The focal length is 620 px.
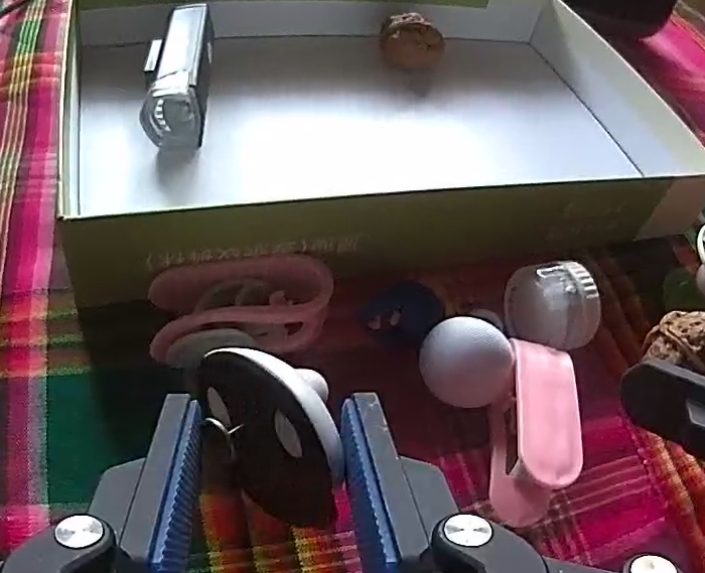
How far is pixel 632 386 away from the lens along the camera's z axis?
0.149m

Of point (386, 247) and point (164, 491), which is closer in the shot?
point (164, 491)

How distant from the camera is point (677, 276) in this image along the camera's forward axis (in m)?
0.221

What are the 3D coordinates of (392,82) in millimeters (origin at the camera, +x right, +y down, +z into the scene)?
(19, -89, 262)

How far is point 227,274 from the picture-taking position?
163mm

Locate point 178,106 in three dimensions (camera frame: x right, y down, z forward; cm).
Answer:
(-5.7, -6.0, 19.5)

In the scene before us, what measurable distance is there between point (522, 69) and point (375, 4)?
0.083m

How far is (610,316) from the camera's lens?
20.2 centimetres

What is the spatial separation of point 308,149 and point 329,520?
0.467 feet

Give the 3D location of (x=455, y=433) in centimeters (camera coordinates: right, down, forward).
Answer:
(2.9, 4.0, 16.4)

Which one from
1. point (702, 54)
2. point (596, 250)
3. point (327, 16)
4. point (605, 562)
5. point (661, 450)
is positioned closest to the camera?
point (605, 562)

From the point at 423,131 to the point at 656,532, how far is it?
17.1 cm

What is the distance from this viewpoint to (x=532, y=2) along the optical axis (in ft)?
0.969

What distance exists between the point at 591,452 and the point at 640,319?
6.1 cm

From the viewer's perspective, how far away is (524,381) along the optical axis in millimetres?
152

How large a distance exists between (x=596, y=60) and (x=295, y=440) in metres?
0.248

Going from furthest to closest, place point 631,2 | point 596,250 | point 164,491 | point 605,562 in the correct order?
1. point 631,2
2. point 596,250
3. point 605,562
4. point 164,491

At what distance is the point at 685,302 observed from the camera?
20.6 cm

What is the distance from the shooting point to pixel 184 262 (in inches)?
6.35

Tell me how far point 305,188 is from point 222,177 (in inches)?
1.13

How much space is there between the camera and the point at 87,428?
0.468 ft

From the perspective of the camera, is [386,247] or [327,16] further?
[327,16]

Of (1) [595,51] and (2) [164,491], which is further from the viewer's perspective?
(1) [595,51]
